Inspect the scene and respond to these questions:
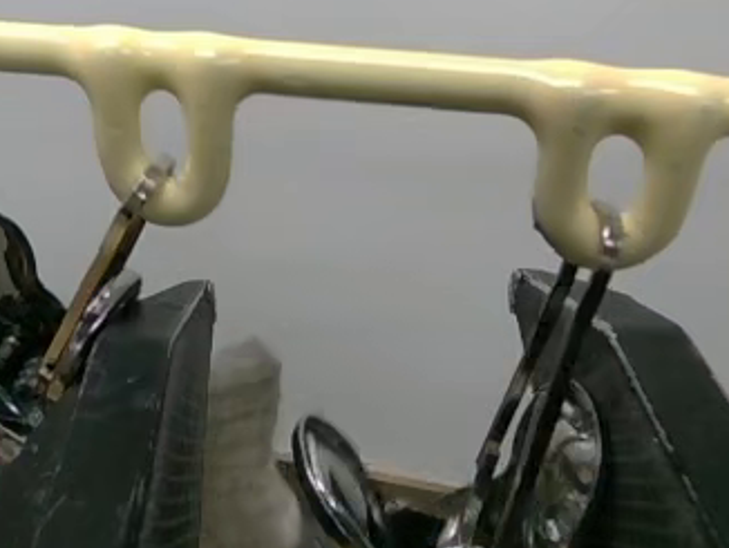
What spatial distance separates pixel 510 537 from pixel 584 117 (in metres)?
0.039

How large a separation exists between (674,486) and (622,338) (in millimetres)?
16

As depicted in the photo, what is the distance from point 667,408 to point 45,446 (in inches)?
1.99

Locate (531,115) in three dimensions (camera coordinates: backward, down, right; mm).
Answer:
(-82, -15, 15)

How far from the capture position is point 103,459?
0.066 m

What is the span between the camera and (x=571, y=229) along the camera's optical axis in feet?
0.283

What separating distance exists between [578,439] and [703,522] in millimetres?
15

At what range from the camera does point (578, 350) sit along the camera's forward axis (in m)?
0.083

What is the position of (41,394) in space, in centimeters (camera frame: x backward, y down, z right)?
(-8.8, 1.2, -3.3)

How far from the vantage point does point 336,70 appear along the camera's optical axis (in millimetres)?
83

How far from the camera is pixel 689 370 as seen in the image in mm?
79

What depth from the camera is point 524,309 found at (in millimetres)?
94

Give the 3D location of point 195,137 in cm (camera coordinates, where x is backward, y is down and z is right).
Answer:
(-8.9, -1.4, -1.8)

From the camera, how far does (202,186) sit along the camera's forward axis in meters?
0.093

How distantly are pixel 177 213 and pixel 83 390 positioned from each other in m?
0.027

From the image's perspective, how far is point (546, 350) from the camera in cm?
9.0

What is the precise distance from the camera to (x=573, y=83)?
0.079 meters
